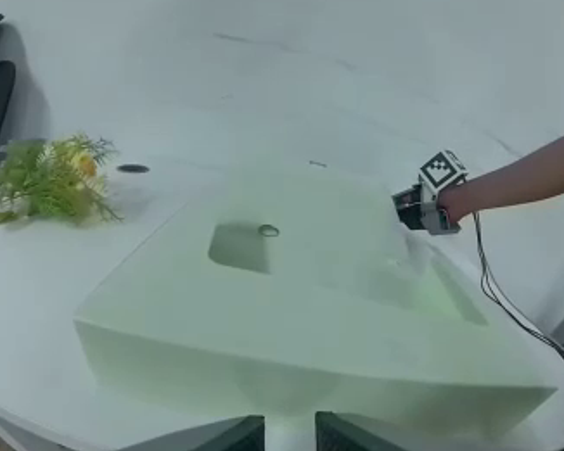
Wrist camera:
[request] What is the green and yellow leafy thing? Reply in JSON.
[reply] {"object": "flowers with green foliage"}
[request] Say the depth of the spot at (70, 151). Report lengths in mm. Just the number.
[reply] 282
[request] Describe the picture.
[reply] A large pale green block-like object with recesses sits on a white surface, with flowers to the left and a person's arm wearing a marker-covered device reaching in from the right.
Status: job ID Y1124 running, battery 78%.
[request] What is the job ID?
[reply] The job ID is Y1124.
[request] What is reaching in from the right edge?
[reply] It is a person's arm with a device strapped at the hand.
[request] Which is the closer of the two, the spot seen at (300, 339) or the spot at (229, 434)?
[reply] spot at (229, 434)
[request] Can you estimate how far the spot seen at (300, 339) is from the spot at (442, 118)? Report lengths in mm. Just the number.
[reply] 687
